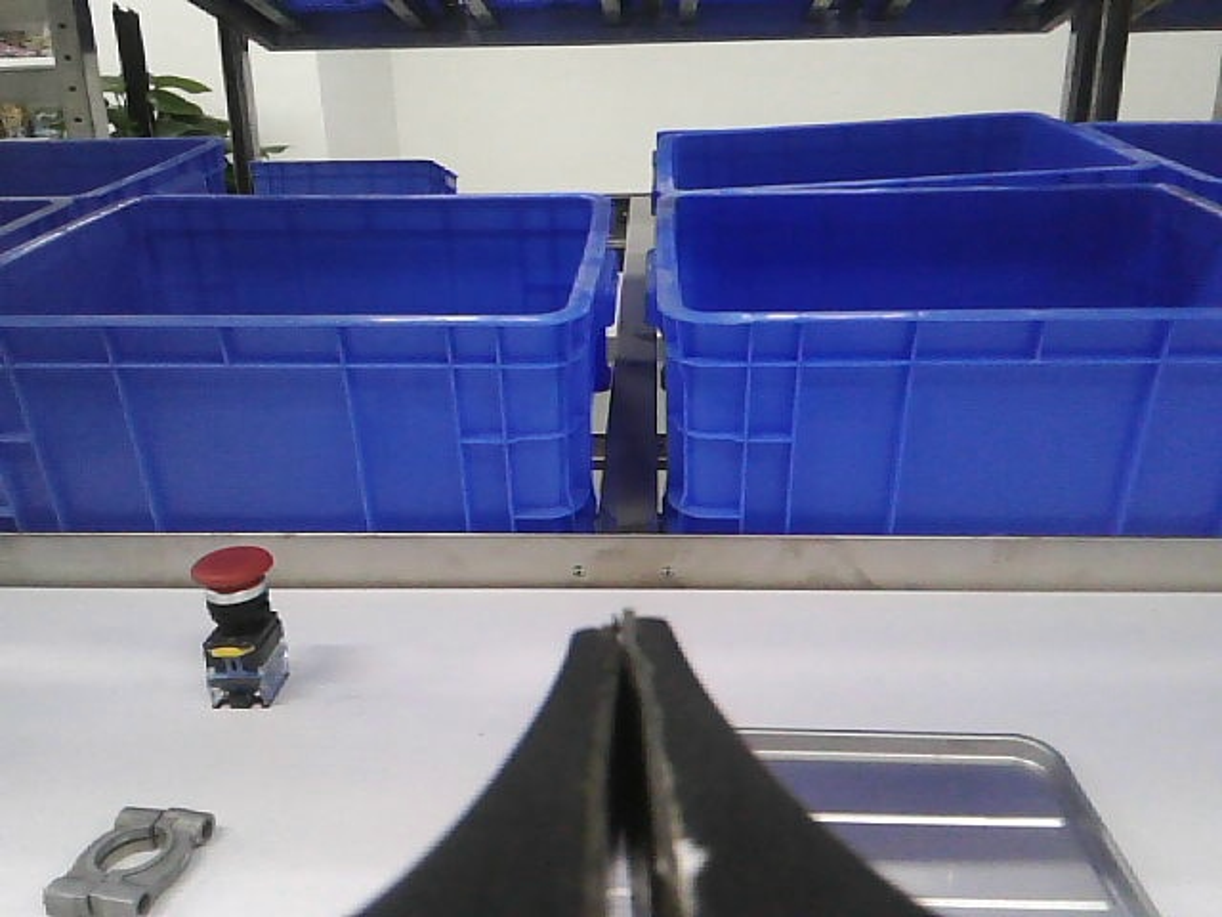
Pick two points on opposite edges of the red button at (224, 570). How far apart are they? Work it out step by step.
Actual size ≈ 3.6 cm
Endpoints: (191, 570), (268, 570)
Size in pixels = 268 − 191 = 77 px
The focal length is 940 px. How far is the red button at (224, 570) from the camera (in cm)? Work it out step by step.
Depth = focal length × actual size ÷ size in pixels = 940 × 3.6 ÷ 77 = 43.9 cm
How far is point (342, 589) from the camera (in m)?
0.605
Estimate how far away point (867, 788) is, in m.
0.411
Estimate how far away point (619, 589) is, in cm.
59.1
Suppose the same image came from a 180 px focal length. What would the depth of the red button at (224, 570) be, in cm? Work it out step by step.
Depth = focal length × actual size ÷ size in pixels = 180 × 3.6 ÷ 77 = 8.4 cm
